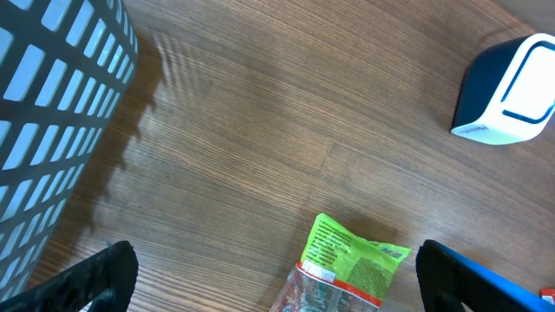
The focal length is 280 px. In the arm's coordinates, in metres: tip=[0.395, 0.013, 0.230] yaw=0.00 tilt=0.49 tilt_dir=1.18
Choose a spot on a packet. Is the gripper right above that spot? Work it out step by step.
Packet: at (340, 276)
Where the gripper would land: (237, 184)
Offset right in the image ≈ 0.122 m
Offset up in the image ≈ -0.111 m
Image right, in the arm's axes = (cos(yaw), sin(yaw)) = (cos(0.00), sin(0.00)) = (1.000, 0.000)
Image up, in the arm's axes = (-sin(yaw), cos(yaw)) = (0.000, 1.000)
Move = offset right * image right + offset up * image up = 0.122 * (1.000, 0.000) + (-0.111) * (0.000, 1.000) = (0.122, -0.111) m
Goal = tip + move = (0.395, 0.013) + (0.122, -0.111) = (0.517, -0.098) m
Length of the move = sqrt(0.122^2 + (-0.111)^2) = 0.165 m
Lined up (within 0.02 m)? 0.165 >= 0.02, so no
